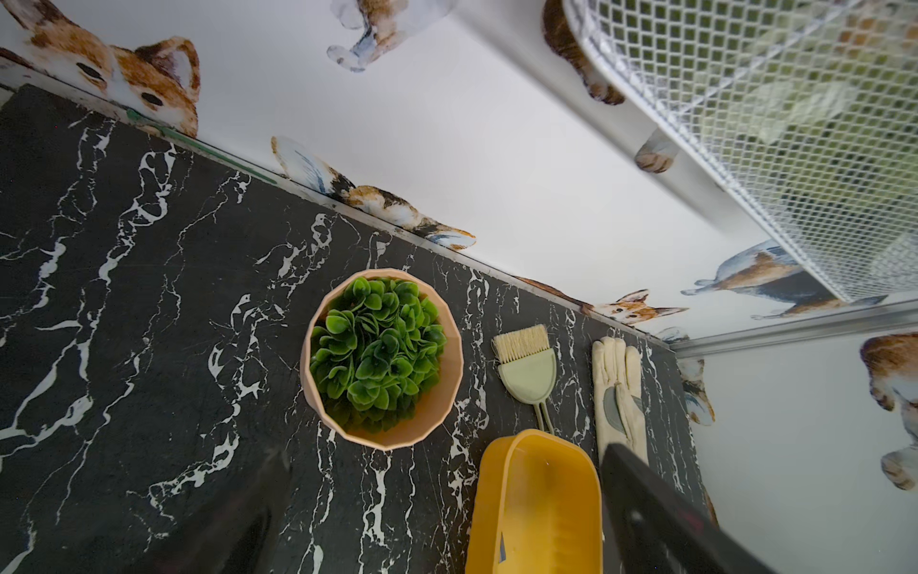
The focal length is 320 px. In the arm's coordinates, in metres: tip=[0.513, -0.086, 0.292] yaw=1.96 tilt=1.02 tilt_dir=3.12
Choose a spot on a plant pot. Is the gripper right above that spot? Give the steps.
Plant pot: pixel (435, 405)
Going straight down, the gripper lands at: (292, 444)
Offset right in the picture: about 0.093 m
Offset up in the picture: about 0.030 m
Picture right, in the arm's axes = (cos(yaw), sin(yaw)) = (cos(1.96), sin(1.96)) = (-0.379, 0.925)
Picture up, in the arm's axes = (-sin(yaw), cos(yaw)) = (-0.925, -0.379)
Move = offset right * picture right + offset up * picture up = 0.093 * (-0.379, 0.925) + 0.030 * (-0.925, -0.379) = (-0.063, 0.075) m
Goal = tip + move = (0.513, -0.086) + (-0.063, 0.075) = (0.450, -0.011) m
Distance to move = sqrt((-0.063)^2 + 0.075^2) = 0.098 m
Lined up (within 0.02 m)? 0.098 >= 0.02, so no
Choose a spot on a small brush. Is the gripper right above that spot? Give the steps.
Small brush: pixel (524, 353)
Going straight down, the gripper lands at: (292, 444)
Offset right in the picture: about 0.304 m
Offset up in the picture: about 0.113 m
Picture right, in the arm's axes = (cos(yaw), sin(yaw)) = (cos(1.96), sin(1.96)) = (-0.379, 0.925)
Picture up, in the arm's axes = (-sin(yaw), cos(yaw)) = (-0.925, -0.379)
Move = offset right * picture right + offset up * picture up = 0.304 * (-0.379, 0.925) + 0.113 * (-0.925, -0.379) = (-0.220, 0.238) m
Goal = tip + move = (0.513, -0.086) + (-0.220, 0.238) = (0.293, 0.152) m
Distance to move = sqrt((-0.220)^2 + 0.238^2) = 0.324 m
Lined up (within 0.02 m)? 0.324 >= 0.02, so no
